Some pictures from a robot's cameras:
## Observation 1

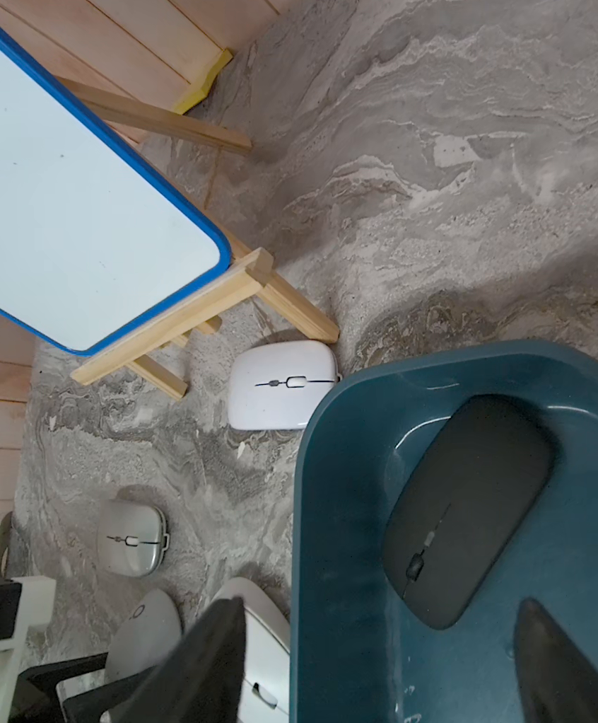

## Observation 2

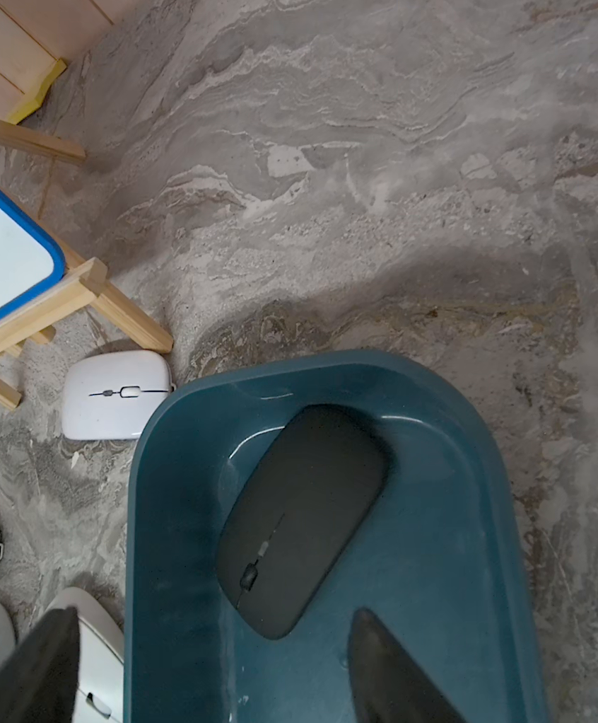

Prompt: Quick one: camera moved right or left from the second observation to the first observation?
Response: left

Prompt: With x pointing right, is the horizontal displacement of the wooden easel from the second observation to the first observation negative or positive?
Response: positive

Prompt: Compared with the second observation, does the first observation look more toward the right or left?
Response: left

